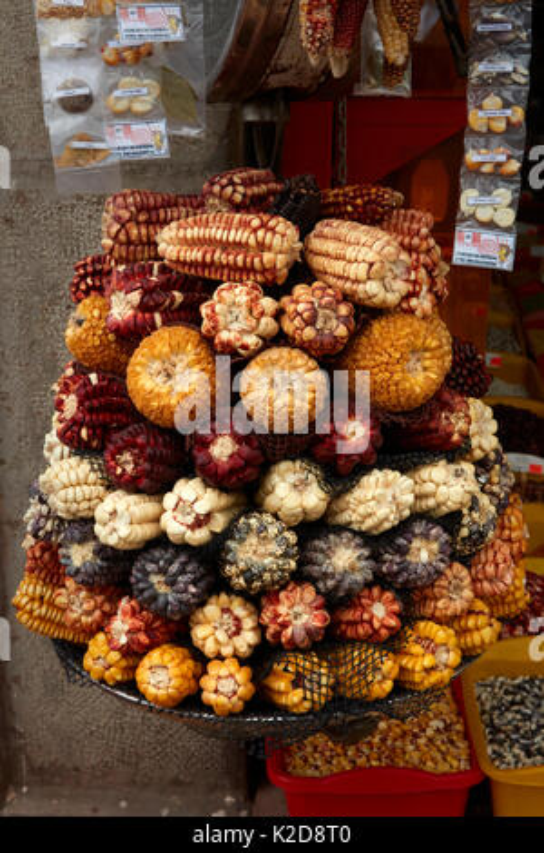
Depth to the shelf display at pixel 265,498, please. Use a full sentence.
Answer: From the viewpoint of this photo, the shelf display at pixel 265,498 is 1.08 m away.
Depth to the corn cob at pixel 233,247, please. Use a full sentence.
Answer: From the viewpoint of this photo, the corn cob at pixel 233,247 is 1.08 m away.
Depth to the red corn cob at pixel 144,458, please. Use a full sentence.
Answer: From the viewpoint of this photo, the red corn cob at pixel 144,458 is 1.07 m away.
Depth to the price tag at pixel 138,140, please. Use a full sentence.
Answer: From the viewpoint of this photo, the price tag at pixel 138,140 is 1.40 m away.
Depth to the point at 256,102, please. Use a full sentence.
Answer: From the viewpoint of this photo, the point at 256,102 is 1.42 m away.
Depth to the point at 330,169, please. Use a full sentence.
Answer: From the viewpoint of this photo, the point at 330,169 is 1.69 m away.
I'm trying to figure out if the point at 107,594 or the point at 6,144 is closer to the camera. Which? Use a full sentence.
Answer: Comparing how far the point at 107,594 and the point at 6,144 are from the camera, the nearer is the point at 107,594.
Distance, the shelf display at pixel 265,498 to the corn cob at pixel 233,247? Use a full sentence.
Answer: A straight line from the shelf display at pixel 265,498 to the corn cob at pixel 233,247 would be 0.23 m long.
